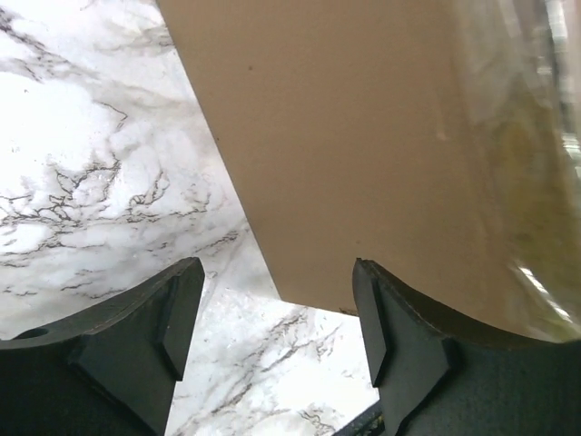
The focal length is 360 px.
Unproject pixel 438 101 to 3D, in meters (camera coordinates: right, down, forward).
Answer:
(0.047, -0.039, 0.115)

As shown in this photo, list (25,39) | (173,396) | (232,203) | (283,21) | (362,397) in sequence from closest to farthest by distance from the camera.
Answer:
(173,396), (283,21), (25,39), (232,203), (362,397)

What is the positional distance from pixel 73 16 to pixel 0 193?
0.10 meters

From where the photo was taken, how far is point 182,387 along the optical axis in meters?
0.21

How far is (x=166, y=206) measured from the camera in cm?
20.9

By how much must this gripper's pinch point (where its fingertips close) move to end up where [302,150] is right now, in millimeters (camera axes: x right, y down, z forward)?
(11, -54, 24)

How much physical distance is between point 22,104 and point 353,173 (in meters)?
0.16

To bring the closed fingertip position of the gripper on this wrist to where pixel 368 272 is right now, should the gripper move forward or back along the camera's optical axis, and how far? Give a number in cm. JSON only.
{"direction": "back", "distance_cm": 2.4}

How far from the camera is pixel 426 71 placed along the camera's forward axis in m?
0.11

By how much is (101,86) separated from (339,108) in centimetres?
13.3

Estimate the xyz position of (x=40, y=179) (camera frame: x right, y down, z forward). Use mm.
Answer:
(-124, -21, 172)

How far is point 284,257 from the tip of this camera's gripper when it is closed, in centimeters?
7.9

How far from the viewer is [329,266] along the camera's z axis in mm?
197

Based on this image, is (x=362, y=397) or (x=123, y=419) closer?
(x=123, y=419)

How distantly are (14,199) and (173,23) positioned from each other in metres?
0.13

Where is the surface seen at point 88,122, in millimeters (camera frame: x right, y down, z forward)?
(-108, -53, 186)

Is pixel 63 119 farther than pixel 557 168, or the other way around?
pixel 63 119

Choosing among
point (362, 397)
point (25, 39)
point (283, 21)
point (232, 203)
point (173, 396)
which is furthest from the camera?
point (362, 397)

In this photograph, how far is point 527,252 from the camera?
114mm

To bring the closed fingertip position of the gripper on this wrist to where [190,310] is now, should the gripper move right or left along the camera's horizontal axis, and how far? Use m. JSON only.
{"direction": "left", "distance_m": 0.031}

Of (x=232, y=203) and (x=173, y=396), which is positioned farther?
(x=232, y=203)

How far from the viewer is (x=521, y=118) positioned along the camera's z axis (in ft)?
0.33

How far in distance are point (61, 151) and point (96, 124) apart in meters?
0.02

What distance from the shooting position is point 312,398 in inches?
10.60

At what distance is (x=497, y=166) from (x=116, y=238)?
0.594 feet

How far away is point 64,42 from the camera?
181 millimetres

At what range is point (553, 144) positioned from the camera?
9.8 centimetres
